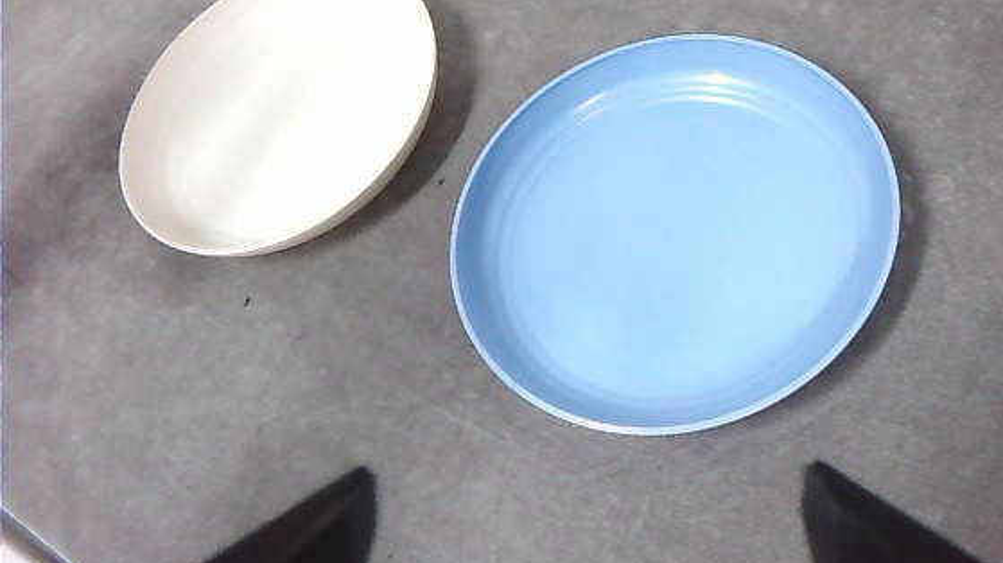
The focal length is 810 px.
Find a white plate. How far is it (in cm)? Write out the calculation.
Position in the image: (279, 103)
Opposite edges: (135, 220), (425, 3)
Size in the image = sqrt((425 - 135)^2 + (220 - 3)^2) = 362 px
Real size: about 19.7 cm
Distance from the camera = focal length * real size / size in the image = 810 * 19.7 / 362 = 44.1 cm
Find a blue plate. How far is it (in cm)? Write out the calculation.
Position in the image: (673, 232)
Opposite edges: (452, 290), (898, 179)
Size in the image = sqrt((898 - 452)^2 + (290 - 179)^2) = 460 px
Real size: about 19.9 cm
Distance from the camera = focal length * real size / size in the image = 810 * 19.9 / 460 = 35.0 cm
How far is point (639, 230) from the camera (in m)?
0.382
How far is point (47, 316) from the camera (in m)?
0.471
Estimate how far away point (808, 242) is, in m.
0.355
